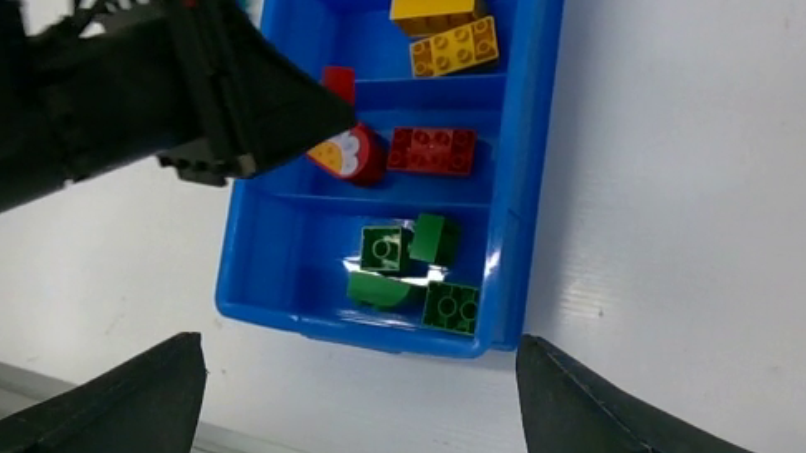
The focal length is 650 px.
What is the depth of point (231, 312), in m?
0.442
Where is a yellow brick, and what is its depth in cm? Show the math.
Location: (432, 10)
Edge pixels: (390, 17), (485, 2)
Apparent span = sqrt((485 - 390)**2 + (17 - 2)**2) = 96 px
Physical span ~ 6.8 cm
Distance from the camera = focal length * physical span / apparent span = 650 * 6.8 / 96 = 46.0 cm
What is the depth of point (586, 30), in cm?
44.0
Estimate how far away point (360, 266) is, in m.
0.461
